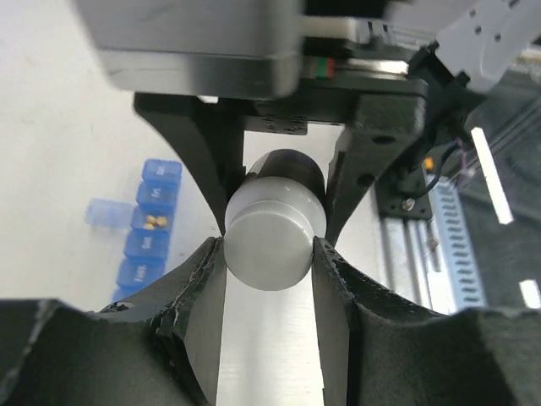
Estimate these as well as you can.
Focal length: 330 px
* **depth reading for pixel (75, 106):** 0.40m
* **pixel (87, 251) depth estimate:** 0.32m
* **pixel (516, 375) depth from viewpoint:** 0.03m
* **sensor-to-pixel (236, 319) distance:** 0.32m
* **camera-nearest of pixel (336, 34) and pixel (172, 200):** pixel (336, 34)
* **pixel (348, 256) depth (from camera):** 0.37m
